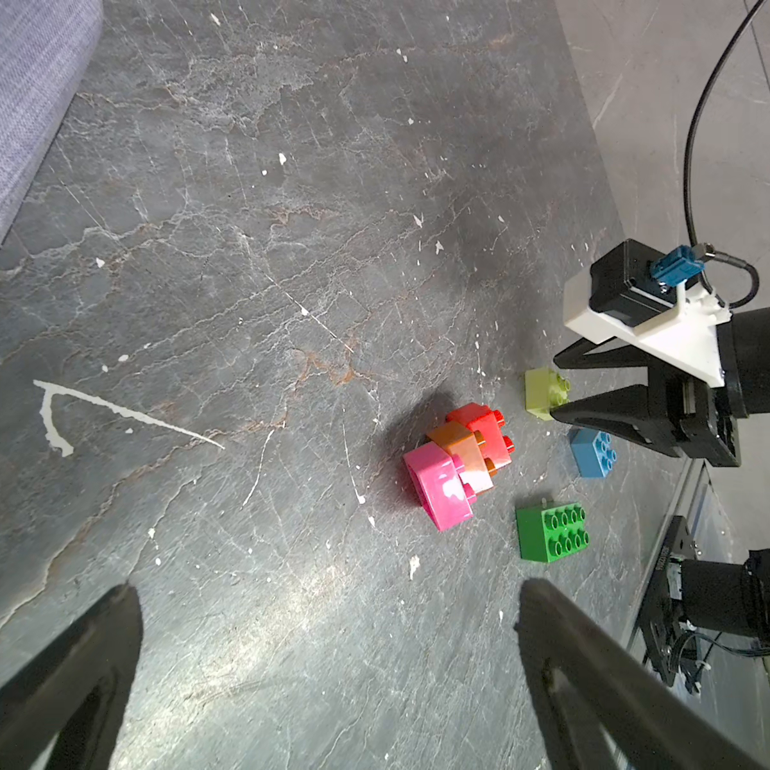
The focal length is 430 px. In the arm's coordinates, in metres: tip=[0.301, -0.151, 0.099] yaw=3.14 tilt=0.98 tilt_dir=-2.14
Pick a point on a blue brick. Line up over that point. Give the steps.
Blue brick: pixel (603, 458)
Where the gripper would land: (187, 573)
Offset right in the image ≈ 0.360 m
Offset up in the image ≈ 0.061 m
Image right, in the arm's axes = (cos(yaw), sin(yaw)) = (cos(3.14), sin(3.14)) = (-1.000, 0.002)
Image up, in the arm's axes = (-sin(yaw), cos(yaw)) = (-0.002, -1.000)
Move = offset right × image right + offset up × image up = 0.360 × (-1.000, 0.002) + 0.061 × (-0.002, -1.000) = (-0.360, -0.060) m
New position = tip + move = (0.301, -0.151) + (-0.360, -0.060) = (-0.059, -0.211) m
Distance to move = √((-0.360)² + (-0.060)²) = 0.365 m
Lined up before moving (within 0.02 m)? 0.365 ≥ 0.02, so no
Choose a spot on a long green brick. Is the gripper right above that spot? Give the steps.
Long green brick: pixel (552, 530)
Where the gripper would land: (187, 573)
Offset right in the image ≈ 0.252 m
Offset up in the image ≈ 0.007 m
Image right, in the arm's axes = (cos(yaw), sin(yaw)) = (cos(3.14), sin(3.14)) = (-1.000, 0.002)
Image up, in the arm's axes = (-sin(yaw), cos(yaw)) = (-0.002, -1.000)
Move = offset right × image right + offset up × image up = 0.252 × (-1.000, 0.002) + 0.007 × (-0.002, -1.000) = (-0.252, -0.006) m
New position = tip + move = (0.301, -0.151) + (-0.252, -0.006) = (0.049, -0.157) m
Distance to move = √((-0.252)² + (-0.006)²) = 0.252 m
Lined up (within 0.02 m)? 0.252 ≥ 0.02, so no
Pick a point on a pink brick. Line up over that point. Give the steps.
Pink brick: pixel (436, 469)
Where the gripper would land: (187, 573)
Offset right in the image ≈ 0.112 m
Offset up in the image ≈ 0.039 m
Image right, in the arm's axes = (cos(yaw), sin(yaw)) = (cos(3.14), sin(3.14)) = (-1.000, 0.002)
Image up, in the arm's axes = (-sin(yaw), cos(yaw)) = (-0.002, -1.000)
Move = offset right × image right + offset up × image up = 0.112 × (-1.000, 0.002) + 0.039 × (-0.002, -1.000) = (-0.112, -0.039) m
New position = tip + move = (0.301, -0.151) + (-0.112, -0.039) = (0.189, -0.190) m
Distance to move = √((-0.112)² + (-0.039)²) = 0.119 m
Lined up before moving (within 0.02 m)? 0.119 ≥ 0.02, so no
